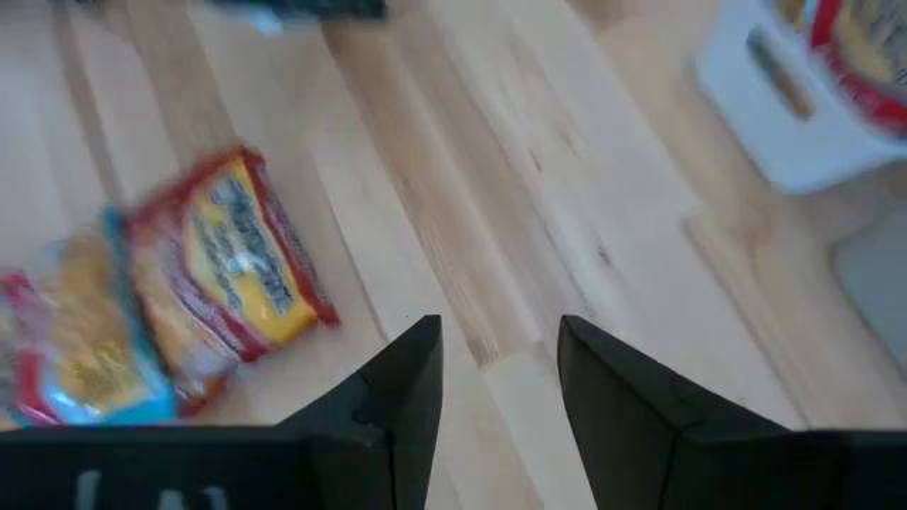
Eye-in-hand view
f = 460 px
Where is the light blue Maruchan packet located at (92, 381) vertically relative to where my hand is pointing, in the wrist camera image? Answer in inches. A rough figure will do. -> down: 4
What depth would a depth sensor at the camera report for the light blue Maruchan packet located at (92, 381)? Answer in inches. A rough figure will do. Just the number. -> 10
How far to the left or right of where the gripper is pointing is the light blue Maruchan packet located at (92, 381)? Answer in inches. A rough figure will do. -> left: 8
